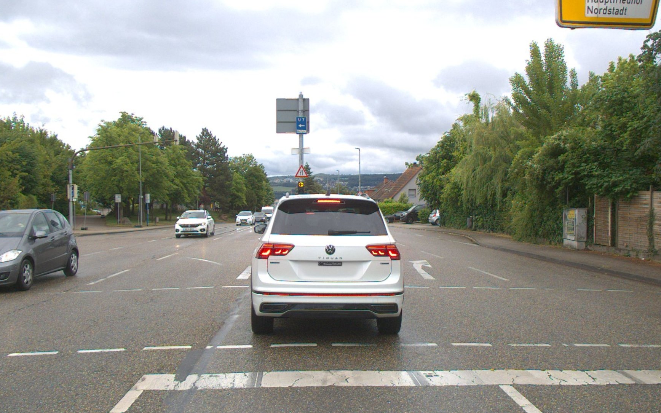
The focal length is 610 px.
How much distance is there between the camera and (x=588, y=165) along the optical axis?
2049cm

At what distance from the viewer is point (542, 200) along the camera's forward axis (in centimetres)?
2571

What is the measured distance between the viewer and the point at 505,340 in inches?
284

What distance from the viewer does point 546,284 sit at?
1267 cm

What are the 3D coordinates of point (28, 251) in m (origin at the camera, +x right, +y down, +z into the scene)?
(-6.21, 0.87, 12.60)

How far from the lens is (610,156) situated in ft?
67.9

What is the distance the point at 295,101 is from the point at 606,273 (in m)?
24.4

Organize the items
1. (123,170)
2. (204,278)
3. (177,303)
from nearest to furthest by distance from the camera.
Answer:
(177,303), (204,278), (123,170)

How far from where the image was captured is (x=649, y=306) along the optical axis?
10.1 meters

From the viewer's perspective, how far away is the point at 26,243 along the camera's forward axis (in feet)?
41.4

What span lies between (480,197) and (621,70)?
408 inches

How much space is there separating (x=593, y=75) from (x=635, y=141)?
4970 mm

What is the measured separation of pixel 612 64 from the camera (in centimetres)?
2737

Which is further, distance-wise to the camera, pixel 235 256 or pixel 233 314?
pixel 235 256

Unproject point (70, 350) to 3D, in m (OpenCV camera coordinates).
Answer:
(-2.89, 1.52, 6.82)

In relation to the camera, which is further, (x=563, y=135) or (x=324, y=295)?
(x=563, y=135)

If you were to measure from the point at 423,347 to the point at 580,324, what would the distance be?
9.38ft

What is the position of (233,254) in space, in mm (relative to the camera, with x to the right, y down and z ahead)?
(-3205, 1521, 20409)

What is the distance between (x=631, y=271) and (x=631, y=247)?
4298mm

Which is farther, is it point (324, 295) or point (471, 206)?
point (471, 206)

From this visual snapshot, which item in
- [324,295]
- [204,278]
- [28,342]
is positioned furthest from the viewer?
[204,278]

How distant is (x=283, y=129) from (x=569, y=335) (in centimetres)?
3048

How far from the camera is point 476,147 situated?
34769mm
